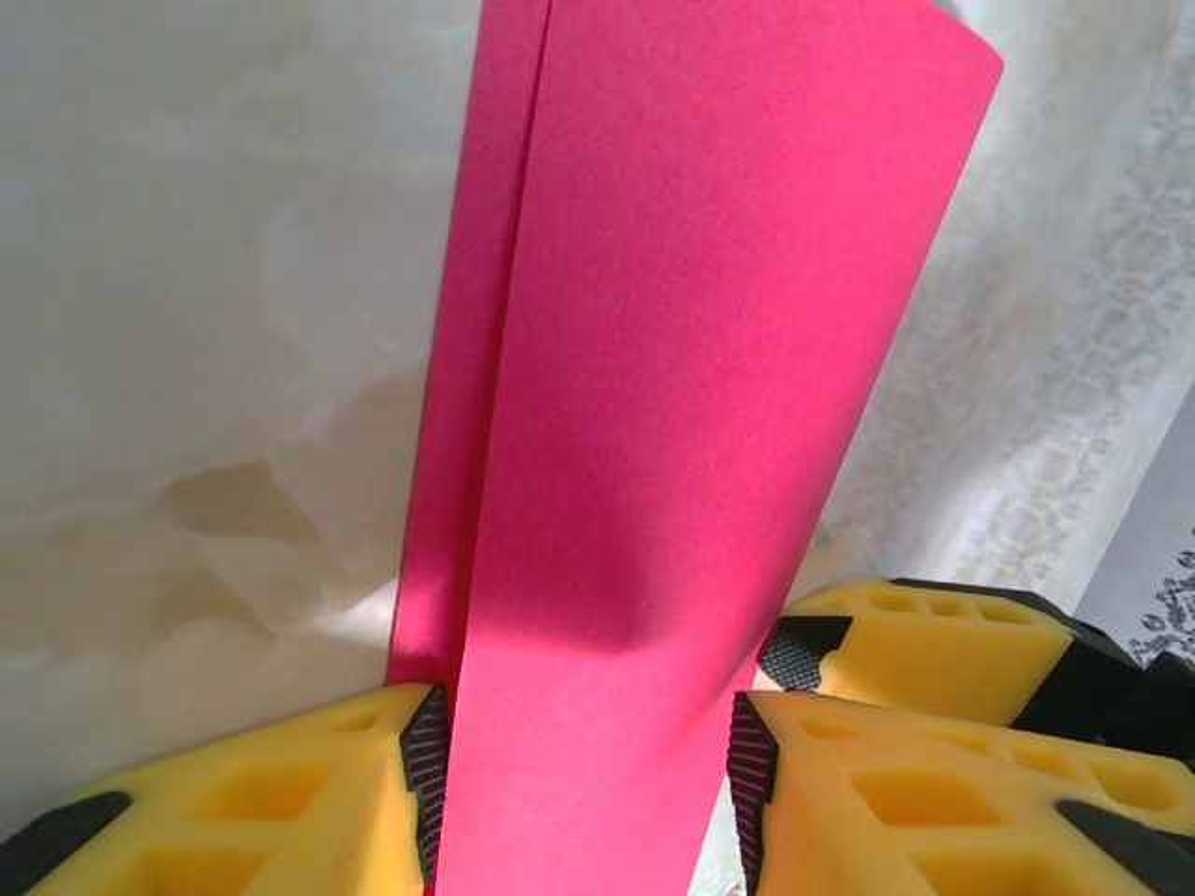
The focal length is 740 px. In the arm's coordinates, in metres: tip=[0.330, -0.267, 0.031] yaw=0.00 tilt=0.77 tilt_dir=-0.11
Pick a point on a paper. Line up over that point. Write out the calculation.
Paper: pixel (744, 167)
Where the gripper would land: (521, 662)
Error right in the picture ≈ 0.037 m
Error up in the picture ≈ 0.061 m
Picture right, in the arm's axes = (cos(yaw), sin(yaw)) = (cos(0.00), sin(0.00)) = (1.000, 0.000)
Picture up, in the arm's axes = (-sin(yaw), cos(yaw)) = (0.000, 1.000)
Move = error right × picture right + error up × picture up = 0.037 × (1.000, 0.000) + 0.061 × (0.000, 1.000) = (0.037, 0.061) m
Target = tip + move = (0.330, -0.267) + (0.037, 0.061) = (0.367, -0.206) m
Length of the move = √(0.037² + 0.061²) = 0.071 m
Already lined up (within 0.02 m)? 0.071 ≥ 0.02, so no
